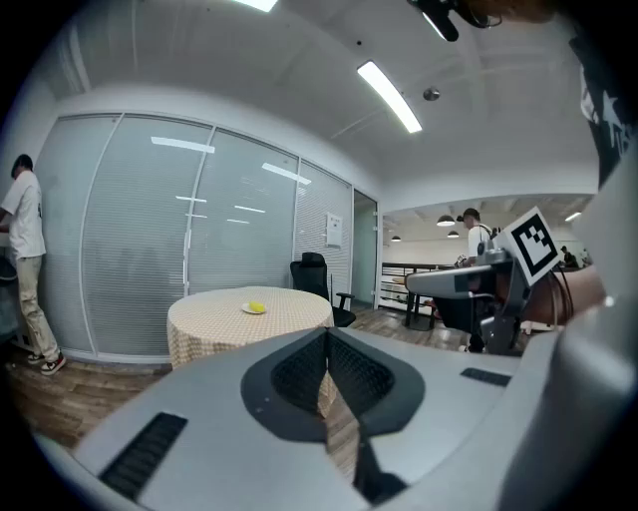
Does point (398, 167) or the corn cob at pixel (256, 307) sit farther from the camera?
Answer:
Point (398, 167).
the depth at point (198, 228)?
Answer:
Approx. 1.10 metres.
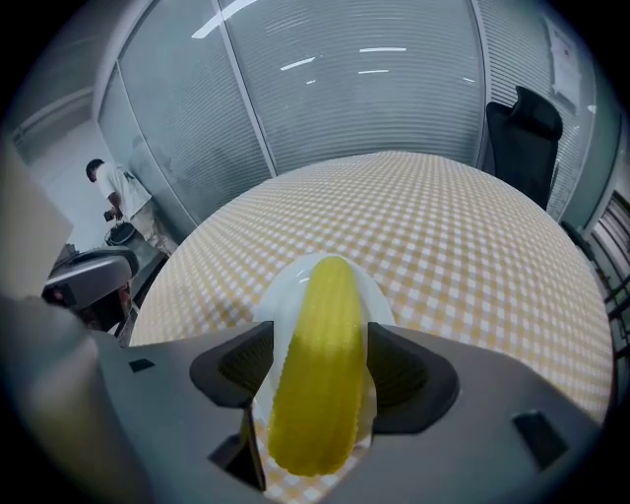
Does the plate at pixel (277, 306) or the corn cob at pixel (320, 385) sit farther from the camera?
Answer:
The plate.
the depth at point (362, 219)?
Answer:
Approx. 0.23 metres.
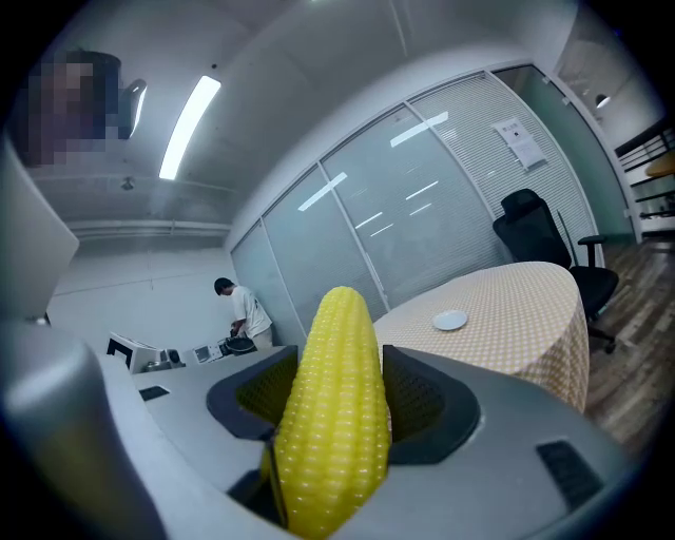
Does point (213, 267) or the yellow corn cob at pixel (335, 406) sit farther from the camera?
Answer:
Point (213, 267).
the depth at the white shirt at pixel (244, 311)?
Answer:
Approx. 1.84 metres.
